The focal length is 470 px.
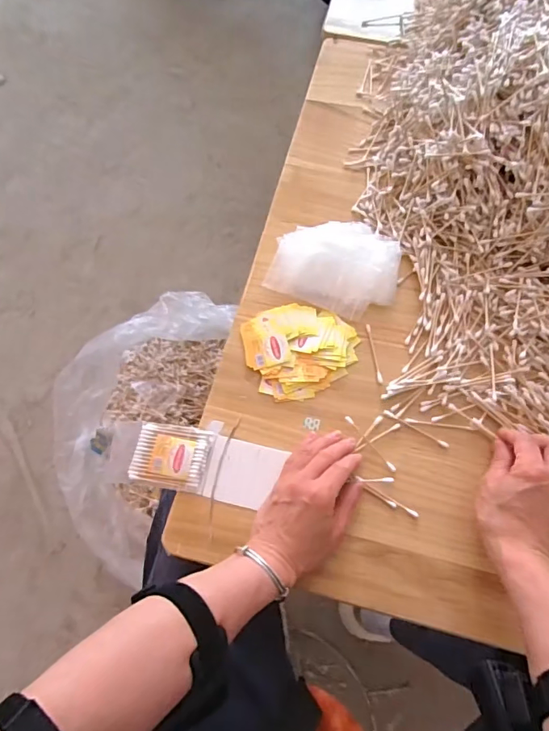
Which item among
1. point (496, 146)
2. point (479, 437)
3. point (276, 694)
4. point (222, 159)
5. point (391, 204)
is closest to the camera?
point (276, 694)

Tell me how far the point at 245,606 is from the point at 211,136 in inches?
52.91

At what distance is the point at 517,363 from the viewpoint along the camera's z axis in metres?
0.49

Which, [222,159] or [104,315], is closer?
[104,315]

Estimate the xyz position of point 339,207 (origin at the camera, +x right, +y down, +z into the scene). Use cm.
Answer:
(8.4, -20.3, 60.0)

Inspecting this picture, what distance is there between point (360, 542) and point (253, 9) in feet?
5.92

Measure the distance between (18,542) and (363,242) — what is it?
3.239 ft

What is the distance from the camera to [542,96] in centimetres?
49.4

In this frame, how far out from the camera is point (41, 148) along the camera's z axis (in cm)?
149.2

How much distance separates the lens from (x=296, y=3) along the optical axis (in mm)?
1755

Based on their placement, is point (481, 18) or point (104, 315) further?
point (104, 315)

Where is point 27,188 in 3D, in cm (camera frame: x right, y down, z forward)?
(-76.7, -54.9, 144.4)

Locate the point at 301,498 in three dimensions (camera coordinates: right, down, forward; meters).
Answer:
(0.023, 0.115, 0.404)

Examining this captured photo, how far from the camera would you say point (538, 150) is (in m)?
0.50

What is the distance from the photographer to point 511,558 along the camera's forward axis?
14.65 inches

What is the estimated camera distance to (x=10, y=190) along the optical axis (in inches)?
57.94

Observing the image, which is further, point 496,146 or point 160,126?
point 160,126

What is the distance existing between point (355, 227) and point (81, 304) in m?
0.91

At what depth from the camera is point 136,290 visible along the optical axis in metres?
1.24

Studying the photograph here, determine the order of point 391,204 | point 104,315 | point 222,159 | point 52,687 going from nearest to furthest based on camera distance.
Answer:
point 52,687, point 391,204, point 104,315, point 222,159

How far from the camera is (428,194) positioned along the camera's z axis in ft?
1.82

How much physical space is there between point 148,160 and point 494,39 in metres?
1.09

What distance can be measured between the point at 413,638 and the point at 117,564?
1.686 ft
